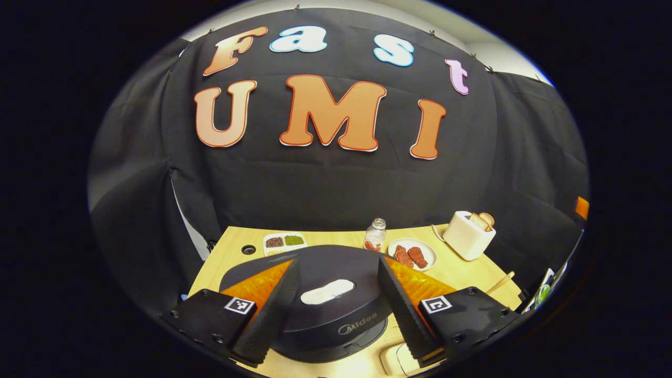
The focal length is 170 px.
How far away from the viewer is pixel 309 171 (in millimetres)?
625

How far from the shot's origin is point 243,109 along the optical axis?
48.4 cm

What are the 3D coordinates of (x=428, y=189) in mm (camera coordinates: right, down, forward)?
(441, -14, 719)

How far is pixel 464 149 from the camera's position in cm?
65.0

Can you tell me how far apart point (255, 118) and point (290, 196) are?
37.5cm

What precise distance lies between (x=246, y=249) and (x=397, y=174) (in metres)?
0.691

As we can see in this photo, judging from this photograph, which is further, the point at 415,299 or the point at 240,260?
the point at 240,260

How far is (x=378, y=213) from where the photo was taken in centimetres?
74.3

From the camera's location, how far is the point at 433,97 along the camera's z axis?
528 mm

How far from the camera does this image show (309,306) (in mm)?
109

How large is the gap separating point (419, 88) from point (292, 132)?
557 mm

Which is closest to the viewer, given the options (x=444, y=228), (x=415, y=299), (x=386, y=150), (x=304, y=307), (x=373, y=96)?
(x=415, y=299)

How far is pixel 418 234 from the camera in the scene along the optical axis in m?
0.706

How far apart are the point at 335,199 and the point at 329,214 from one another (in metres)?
0.087

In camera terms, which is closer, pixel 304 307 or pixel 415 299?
pixel 415 299

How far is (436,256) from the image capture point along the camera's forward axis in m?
0.512

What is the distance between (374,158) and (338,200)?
243 mm

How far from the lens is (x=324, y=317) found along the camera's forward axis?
0.094 meters

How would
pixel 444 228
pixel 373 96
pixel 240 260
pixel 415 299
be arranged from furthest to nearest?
pixel 444 228 > pixel 373 96 > pixel 240 260 > pixel 415 299

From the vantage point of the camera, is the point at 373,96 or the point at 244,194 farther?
the point at 244,194

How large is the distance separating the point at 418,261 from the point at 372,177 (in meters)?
0.413

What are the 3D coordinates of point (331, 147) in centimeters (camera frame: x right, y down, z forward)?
(-1.8, -18.4, 58.9)

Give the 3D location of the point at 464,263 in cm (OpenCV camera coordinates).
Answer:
(52.0, 33.2, 47.5)
